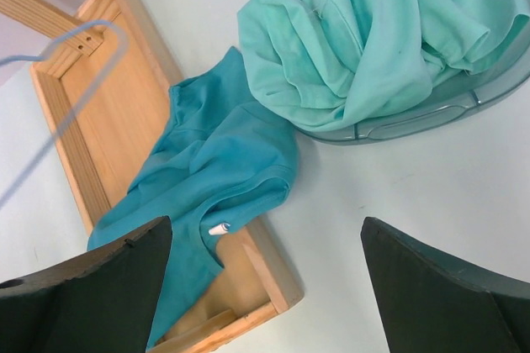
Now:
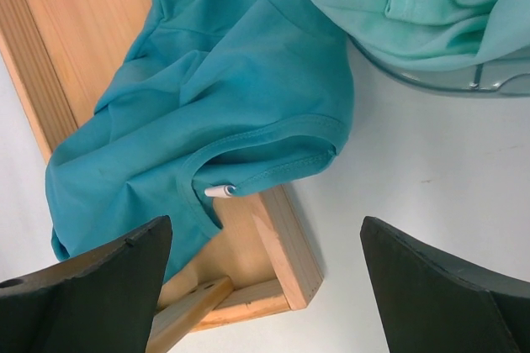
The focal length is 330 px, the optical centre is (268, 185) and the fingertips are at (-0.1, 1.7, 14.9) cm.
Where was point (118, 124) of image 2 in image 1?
[145, 195]
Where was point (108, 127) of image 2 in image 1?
[137, 199]
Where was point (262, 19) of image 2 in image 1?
[238, 117]
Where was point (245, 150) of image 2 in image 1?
[234, 198]
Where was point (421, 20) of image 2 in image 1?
[320, 107]
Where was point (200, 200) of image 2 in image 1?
[206, 245]
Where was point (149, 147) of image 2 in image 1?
[168, 206]
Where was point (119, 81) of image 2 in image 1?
[146, 167]
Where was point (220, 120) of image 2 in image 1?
[217, 180]
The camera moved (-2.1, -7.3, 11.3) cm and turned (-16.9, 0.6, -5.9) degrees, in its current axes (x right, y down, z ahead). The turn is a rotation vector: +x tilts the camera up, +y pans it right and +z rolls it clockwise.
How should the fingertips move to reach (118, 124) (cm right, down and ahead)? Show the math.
Match in image 1: (145, 195)
Lens distortion: small
Corrected for the turn = (145, 195) rotated by (16.9, -0.6, 5.9) degrees = (141, 82)
Disparity in y = 82 - 124 = -42 px
Pixels from centre = 82 - 185 = -103 px
Depth = (focal length * move down - pixels from centre * move ahead) / disparity = (330 * (-7.3) - (-103) * 11.3) / (-42) = (-2409 - (-1163.9)) / (-42) = -1245.1 / (-42) = 29.6 cm
Right of the camera: about -13.6 cm
Down from the camera: about -5.5 cm
From the fingertips = (right, down, depth) - fingertips = (-13.6, -5.5, 29.6) - (-0.1, 1.7, 14.9) = (-13.5, -7.2, 14.7) cm
Would closing now pinch that exact spot? no
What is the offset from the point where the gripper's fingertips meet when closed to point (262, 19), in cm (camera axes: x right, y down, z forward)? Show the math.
Match in image 1: (238, 117)
Lens distortion: small
Corrected for the turn = (238, 117) rotated by (16.9, -0.6, 5.9) degrees = (244, 2)
Disparity in x = 244 - 262 = -18 px
Pixels from centre = 244 - 268 = -24 px
Depth = (focal length * move right - pixels from centre * move ahead) / disparity = (330 * (-2.1) - (-24) * 11.3) / (-18) = (-693 - (-271.2)) / (-18) = -421.8 / (-18) = 23.4 cm
Right of the camera = (x - centre x) * depth / focal length = (262 - 268) * 23.4 / 330 = -0.4 cm
Down from the camera = (y - centre y) * depth / focal length = (19 - 185) * 23.4 / 330 = -11.8 cm
From the fingertips = (right, down, depth) - fingertips = (-0.4, -11.8, 23.4) - (-0.1, 1.7, 14.9) = (-0.3, -13.5, 8.5) cm
Would closing now pinch that exact spot? no
